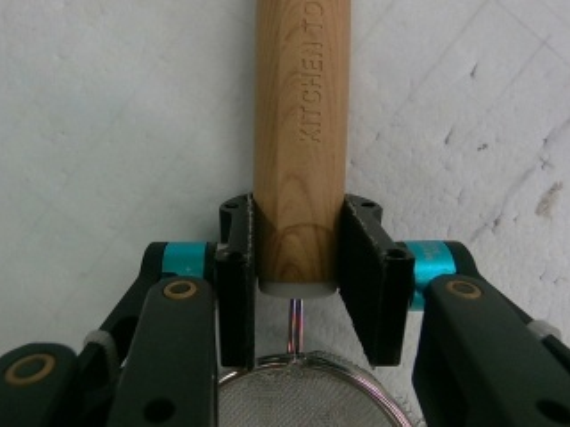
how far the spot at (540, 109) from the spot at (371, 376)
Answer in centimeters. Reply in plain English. The segment joining the spot at (540, 109) and the spot at (371, 376) has a length of 8.9 centimeters.
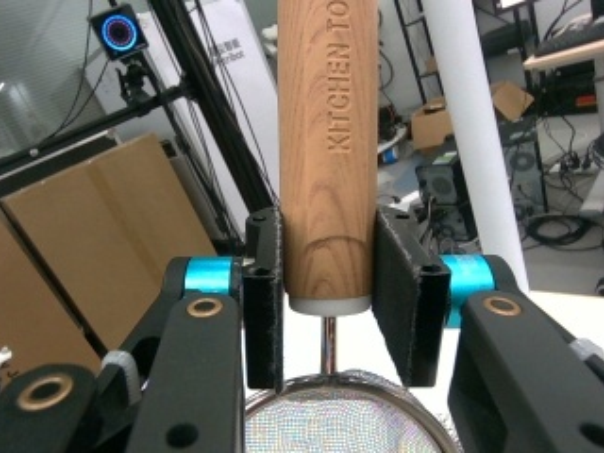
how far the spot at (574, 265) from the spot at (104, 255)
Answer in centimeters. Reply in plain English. The segment joining the spot at (574, 265) and the spot at (104, 255) has a length of 190.2 centimeters.
